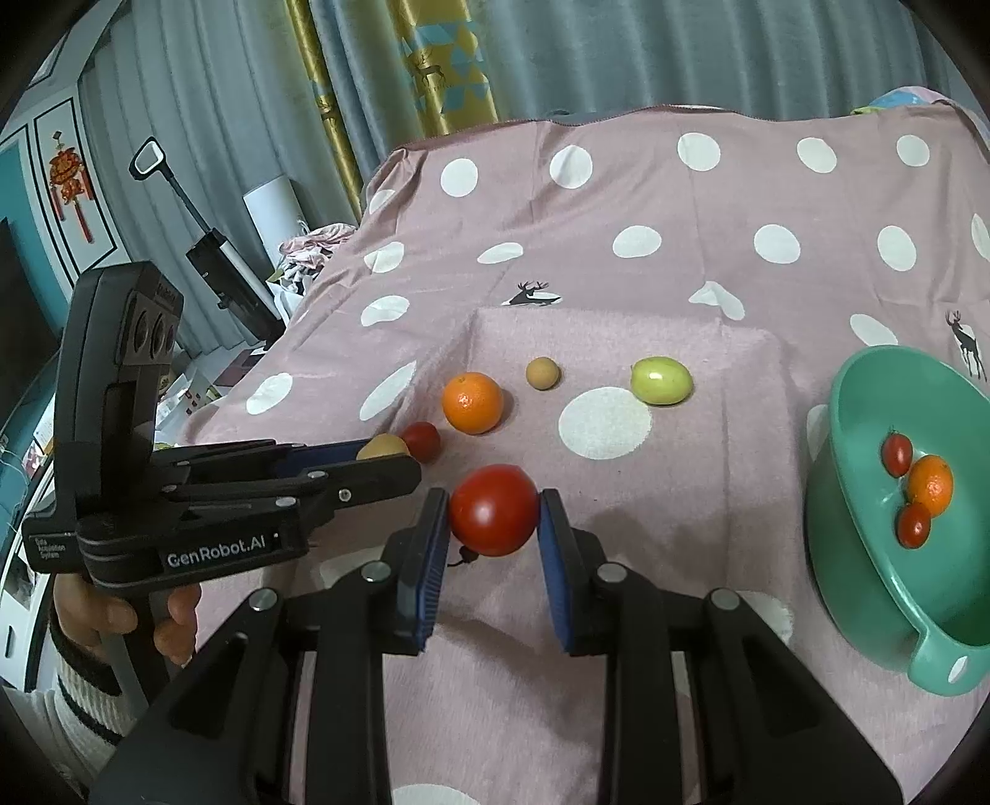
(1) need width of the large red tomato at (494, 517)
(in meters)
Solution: About 0.027 m, judging by the image.
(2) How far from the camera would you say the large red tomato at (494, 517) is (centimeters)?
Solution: Maybe 10.4 cm.
